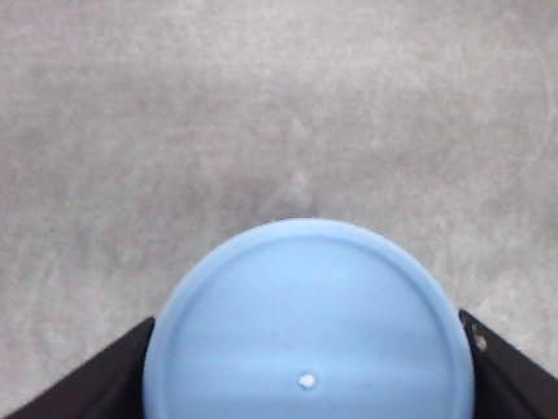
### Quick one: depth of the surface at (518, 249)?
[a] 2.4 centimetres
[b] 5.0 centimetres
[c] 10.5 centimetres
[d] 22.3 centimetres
d

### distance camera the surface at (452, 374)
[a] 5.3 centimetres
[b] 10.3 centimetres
b

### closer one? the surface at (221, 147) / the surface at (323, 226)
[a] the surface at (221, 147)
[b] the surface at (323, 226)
b

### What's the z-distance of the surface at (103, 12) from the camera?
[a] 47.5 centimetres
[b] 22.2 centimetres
b

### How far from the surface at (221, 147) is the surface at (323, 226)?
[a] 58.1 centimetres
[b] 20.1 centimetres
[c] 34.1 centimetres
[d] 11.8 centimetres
d

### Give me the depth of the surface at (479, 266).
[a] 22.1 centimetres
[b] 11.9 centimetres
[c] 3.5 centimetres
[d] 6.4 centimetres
a

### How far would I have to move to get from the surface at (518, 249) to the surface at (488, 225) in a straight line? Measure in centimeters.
1.5 centimetres

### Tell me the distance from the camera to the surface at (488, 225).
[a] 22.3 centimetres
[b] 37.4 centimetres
a

